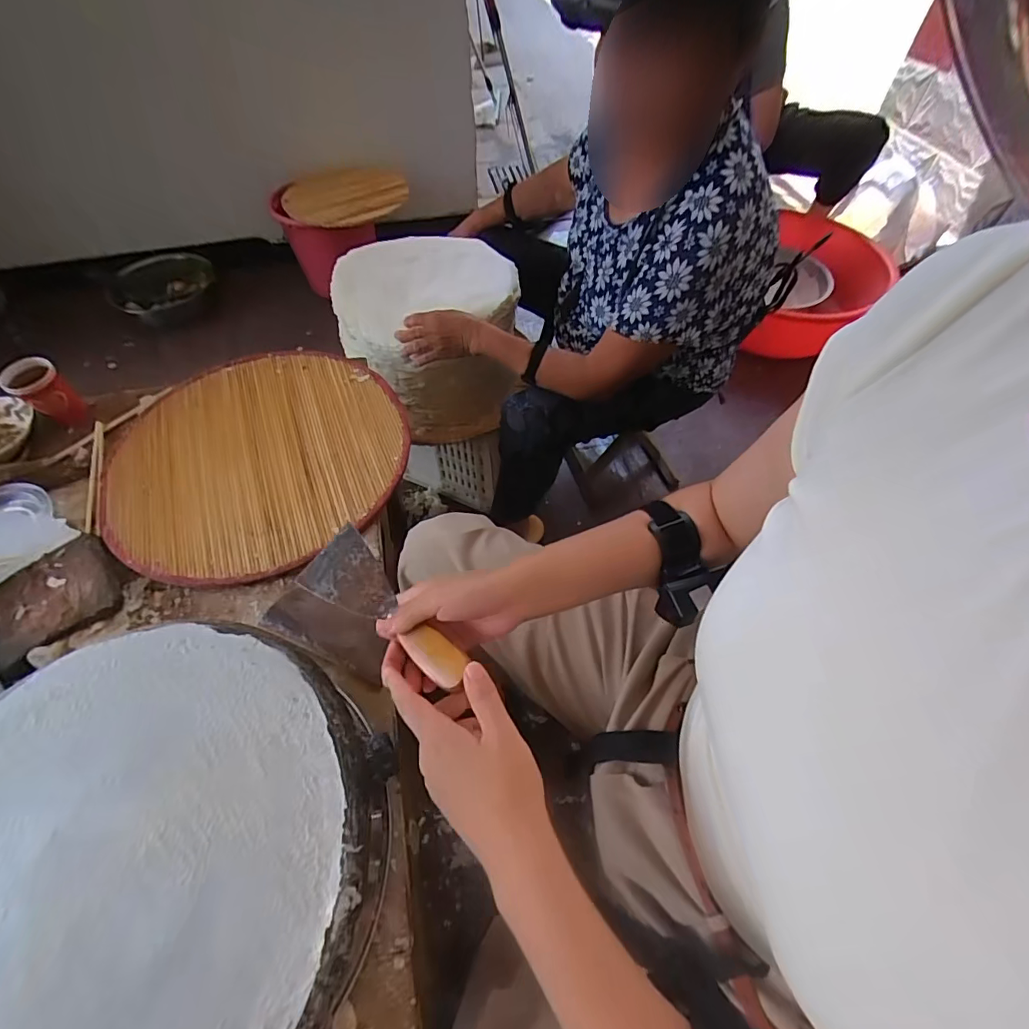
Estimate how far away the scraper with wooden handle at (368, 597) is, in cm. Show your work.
Edges: (321, 551), (462, 682)
Physical span: about 16.0 cm
Span in the image = sqrt((462 - 321)^2 + (682 - 551)^2) = 192 px
Focal length: about 490 px
Distance from the camera = focal length * physical span / span in the image = 490 * 16.0 / 192 = 40.8 cm
